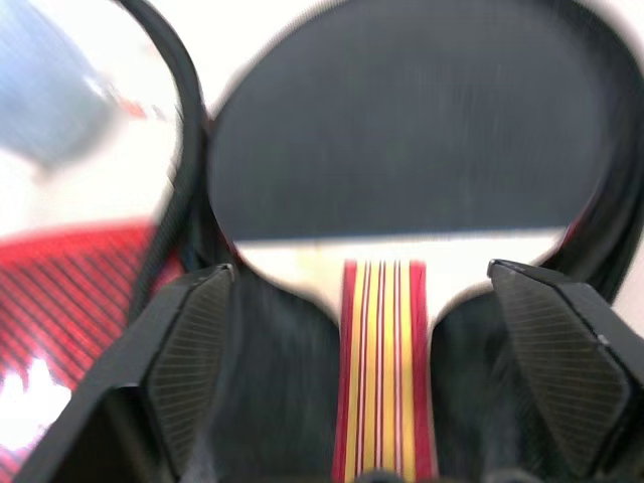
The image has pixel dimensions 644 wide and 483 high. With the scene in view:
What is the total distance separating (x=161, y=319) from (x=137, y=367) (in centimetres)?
1.1

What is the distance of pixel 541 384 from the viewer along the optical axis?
0.264ft

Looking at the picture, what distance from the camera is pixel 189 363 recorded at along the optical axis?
0.073 metres

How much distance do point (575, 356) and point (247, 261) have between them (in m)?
0.121

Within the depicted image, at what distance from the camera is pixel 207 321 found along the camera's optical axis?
3.32 inches

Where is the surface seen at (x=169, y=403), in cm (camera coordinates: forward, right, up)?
(6.6, -2.4, -2.7)

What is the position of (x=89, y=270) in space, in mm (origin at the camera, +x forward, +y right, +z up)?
(195, -112, -14)

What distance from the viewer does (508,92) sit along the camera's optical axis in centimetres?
16.4

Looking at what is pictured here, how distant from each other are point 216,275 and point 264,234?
75 mm

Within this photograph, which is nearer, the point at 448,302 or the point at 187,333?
the point at 187,333

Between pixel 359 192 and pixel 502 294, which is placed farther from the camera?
pixel 359 192

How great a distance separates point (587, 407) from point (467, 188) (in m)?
0.098

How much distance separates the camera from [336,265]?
150 millimetres

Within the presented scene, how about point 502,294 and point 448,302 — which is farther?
point 448,302

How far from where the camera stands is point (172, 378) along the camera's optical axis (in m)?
0.067

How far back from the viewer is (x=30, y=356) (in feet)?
0.607

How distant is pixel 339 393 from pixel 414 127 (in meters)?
0.113

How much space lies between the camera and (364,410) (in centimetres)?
11.7

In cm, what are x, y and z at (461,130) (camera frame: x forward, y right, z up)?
(16.2, 6.0, 4.6)

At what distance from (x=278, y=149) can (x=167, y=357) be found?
0.136m

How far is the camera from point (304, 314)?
0.145 meters

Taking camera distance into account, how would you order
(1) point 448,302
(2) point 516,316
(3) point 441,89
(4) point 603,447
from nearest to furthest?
1. (4) point 603,447
2. (2) point 516,316
3. (1) point 448,302
4. (3) point 441,89

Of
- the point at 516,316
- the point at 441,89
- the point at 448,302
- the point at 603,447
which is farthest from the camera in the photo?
the point at 441,89
